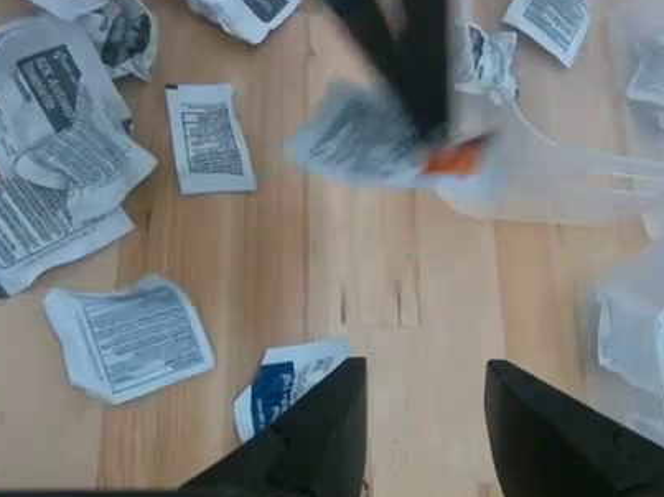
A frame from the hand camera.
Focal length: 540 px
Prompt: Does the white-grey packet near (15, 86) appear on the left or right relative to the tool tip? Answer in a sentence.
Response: The side of the gripper that the white-grey packet near (15, 86) is on is the left.

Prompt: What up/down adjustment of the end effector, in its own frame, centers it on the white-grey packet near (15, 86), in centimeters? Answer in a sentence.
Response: For the arm to point straight at the white-grey packet near (15, 86), its up/down shift in gripper coordinates is 5.7 centimeters up.

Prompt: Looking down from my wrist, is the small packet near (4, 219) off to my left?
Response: yep

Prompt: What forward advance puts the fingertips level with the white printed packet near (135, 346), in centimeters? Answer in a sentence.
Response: For the fingertips to be even with the white printed packet near (135, 346), the arm must advance 8.7 centimeters.

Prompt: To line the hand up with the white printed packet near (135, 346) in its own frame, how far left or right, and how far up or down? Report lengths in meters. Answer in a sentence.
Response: To center the white printed packet near (135, 346) on the tool axis, the gripper moves 0.102 meters left and 0.037 meters down.

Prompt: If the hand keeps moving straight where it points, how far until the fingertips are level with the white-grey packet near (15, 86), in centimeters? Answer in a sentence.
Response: In the pointing direction, the distance still to close between the jaws and the white-grey packet near (15, 86) is 12.6 centimeters.

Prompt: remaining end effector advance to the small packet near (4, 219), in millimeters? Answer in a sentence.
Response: Along the tool axis, the small packet near (4, 219) sits beyond the tool tip by 96 millimeters.

